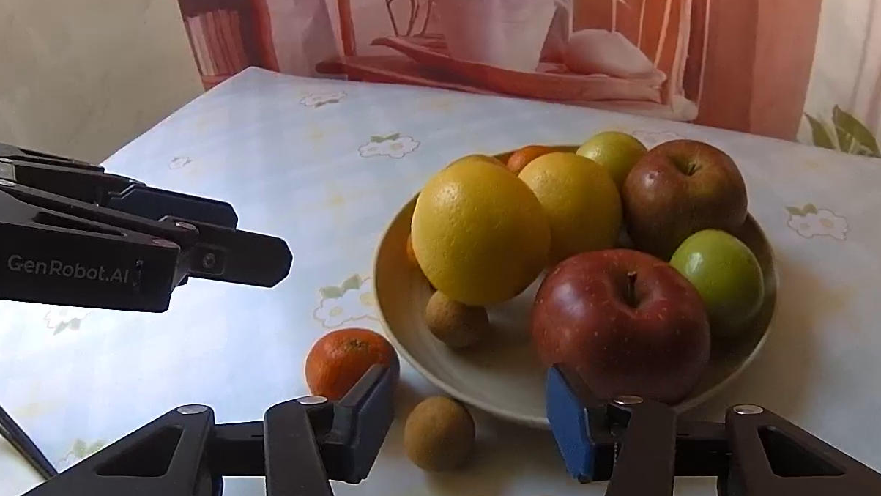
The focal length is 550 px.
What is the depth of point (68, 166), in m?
0.177
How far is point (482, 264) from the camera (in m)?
0.206
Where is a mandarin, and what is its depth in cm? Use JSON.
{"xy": [345, 358], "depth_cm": 21.0}
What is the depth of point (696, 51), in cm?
46.7
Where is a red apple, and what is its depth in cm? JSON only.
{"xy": [620, 321], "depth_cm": 17.5}
